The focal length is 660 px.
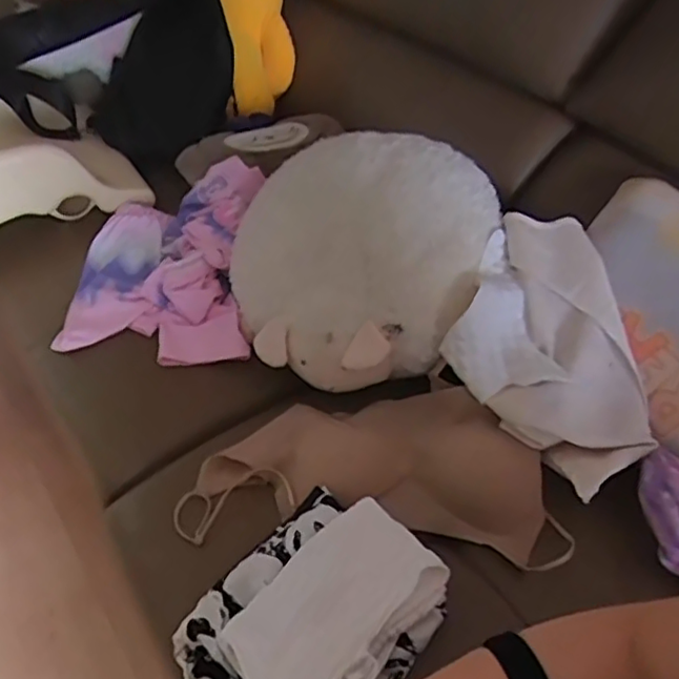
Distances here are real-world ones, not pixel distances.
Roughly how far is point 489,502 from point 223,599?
0.909 ft

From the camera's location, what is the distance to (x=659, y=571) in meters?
0.606

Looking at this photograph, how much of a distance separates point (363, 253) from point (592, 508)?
34.8cm

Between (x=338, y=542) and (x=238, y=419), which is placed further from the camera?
(x=238, y=419)

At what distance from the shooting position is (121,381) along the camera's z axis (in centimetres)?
82.8

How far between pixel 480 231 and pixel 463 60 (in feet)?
1.458

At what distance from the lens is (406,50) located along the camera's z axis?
4.145 feet

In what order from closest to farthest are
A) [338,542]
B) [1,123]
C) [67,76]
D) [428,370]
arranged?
[338,542], [428,370], [1,123], [67,76]

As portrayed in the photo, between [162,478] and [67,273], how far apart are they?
546mm

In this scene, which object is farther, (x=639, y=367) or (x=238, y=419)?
(x=238, y=419)

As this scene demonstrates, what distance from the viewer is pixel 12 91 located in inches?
43.55

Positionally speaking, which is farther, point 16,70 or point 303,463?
point 16,70

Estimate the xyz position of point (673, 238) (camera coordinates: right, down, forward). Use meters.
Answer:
(0.366, -0.111, 0.722)

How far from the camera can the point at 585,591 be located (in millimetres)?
618

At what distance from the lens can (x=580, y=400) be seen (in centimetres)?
65.9

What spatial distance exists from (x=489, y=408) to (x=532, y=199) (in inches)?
17.83

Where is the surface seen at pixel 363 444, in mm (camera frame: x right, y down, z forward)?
(26, 113, 711)

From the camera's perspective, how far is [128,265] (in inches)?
37.24

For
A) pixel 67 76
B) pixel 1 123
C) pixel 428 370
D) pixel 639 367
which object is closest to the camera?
pixel 639 367

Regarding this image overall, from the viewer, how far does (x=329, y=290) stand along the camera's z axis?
2.428ft

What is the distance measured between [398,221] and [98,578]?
74.9cm

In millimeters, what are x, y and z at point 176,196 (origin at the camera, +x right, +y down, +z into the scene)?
(-286, -251, 1149)

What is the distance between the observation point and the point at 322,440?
71.3 centimetres
